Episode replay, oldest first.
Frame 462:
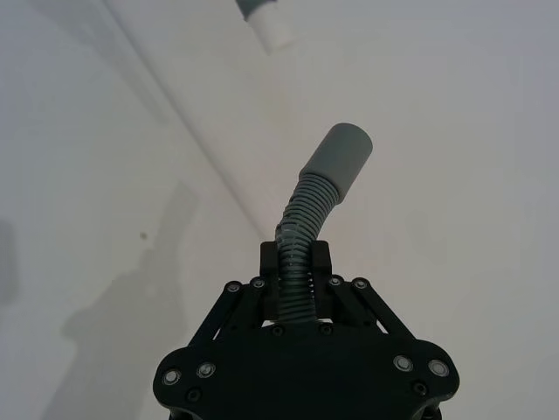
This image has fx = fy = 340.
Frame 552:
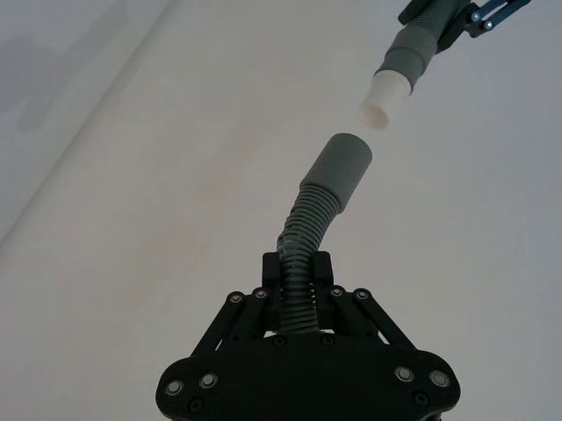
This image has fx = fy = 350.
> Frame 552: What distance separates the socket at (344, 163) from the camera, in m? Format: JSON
{"estimate_m": 0.182}
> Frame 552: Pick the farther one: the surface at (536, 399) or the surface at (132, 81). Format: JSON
{"estimate": "surface at (536, 399)"}
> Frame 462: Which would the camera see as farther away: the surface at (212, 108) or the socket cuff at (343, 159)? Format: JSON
{"estimate": "surface at (212, 108)"}
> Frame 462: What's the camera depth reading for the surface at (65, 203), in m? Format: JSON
{"estimate_m": 0.225}
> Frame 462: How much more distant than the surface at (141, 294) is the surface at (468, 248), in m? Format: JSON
{"estimate_m": 0.132}
